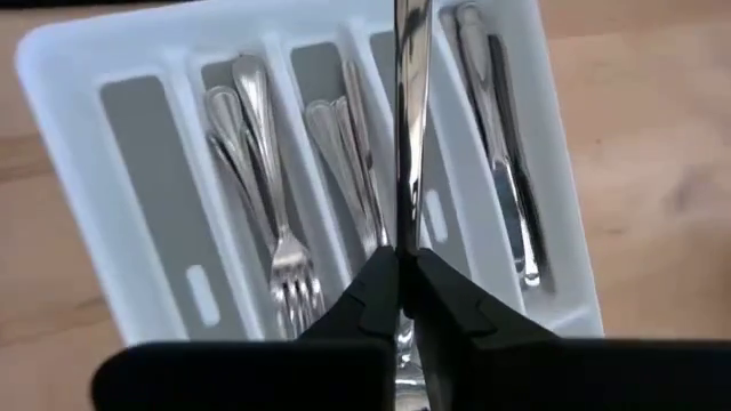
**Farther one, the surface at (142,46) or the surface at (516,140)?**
surface at (516,140)

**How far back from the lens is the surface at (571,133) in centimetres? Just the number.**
33.5

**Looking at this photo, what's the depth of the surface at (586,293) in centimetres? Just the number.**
28.7

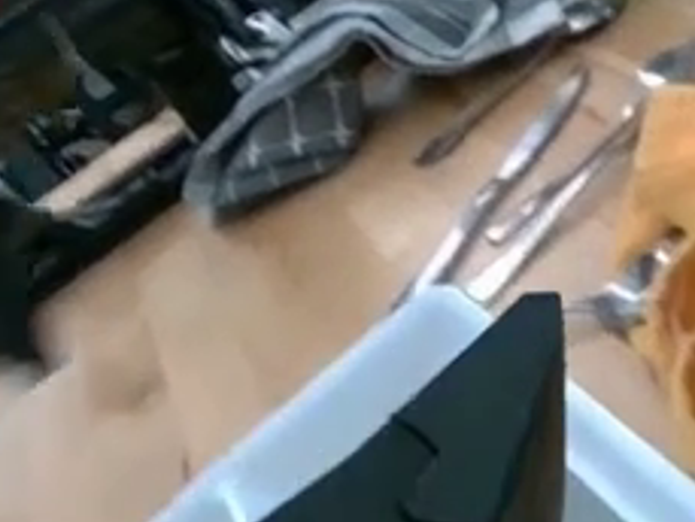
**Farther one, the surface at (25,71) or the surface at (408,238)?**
surface at (408,238)

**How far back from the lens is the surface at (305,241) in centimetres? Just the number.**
63.8

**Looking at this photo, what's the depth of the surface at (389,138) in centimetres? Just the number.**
67.5

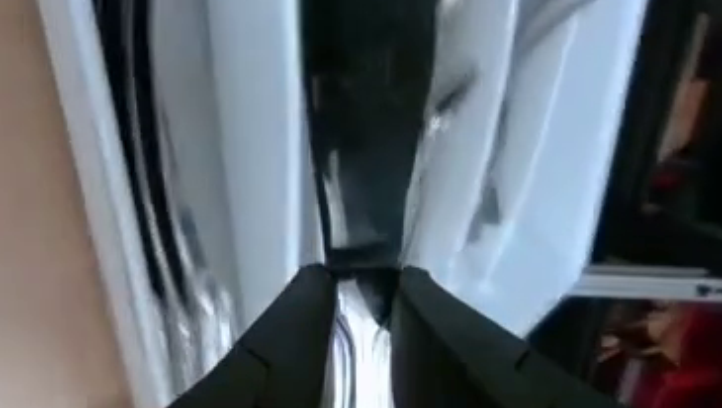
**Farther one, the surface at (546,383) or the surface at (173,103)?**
surface at (173,103)

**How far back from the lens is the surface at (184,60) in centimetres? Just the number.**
18.0

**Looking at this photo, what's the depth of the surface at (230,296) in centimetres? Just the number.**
22.5

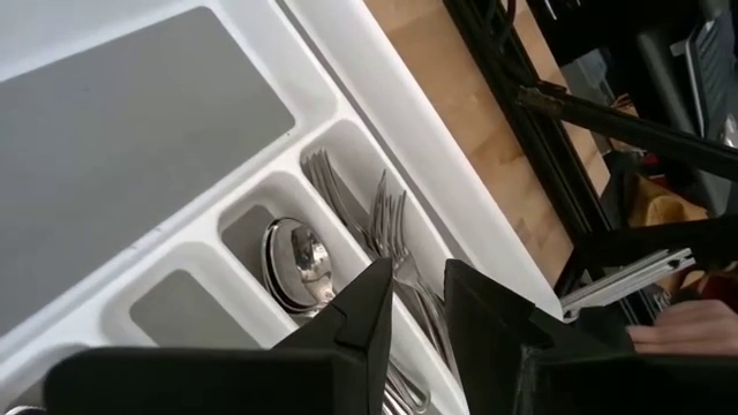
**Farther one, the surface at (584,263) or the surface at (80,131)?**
surface at (584,263)

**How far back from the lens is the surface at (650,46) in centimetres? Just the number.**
60.6

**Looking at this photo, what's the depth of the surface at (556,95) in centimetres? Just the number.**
38.6

